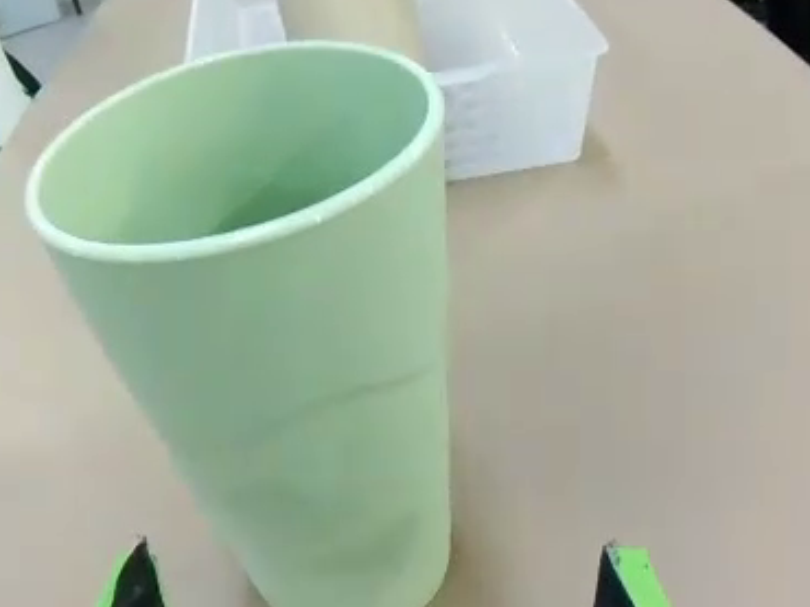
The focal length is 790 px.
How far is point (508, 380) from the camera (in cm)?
30.7
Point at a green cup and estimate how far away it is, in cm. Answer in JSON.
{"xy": [272, 325], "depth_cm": 13.4}
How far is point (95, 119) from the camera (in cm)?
16.7
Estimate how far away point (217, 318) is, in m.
0.13
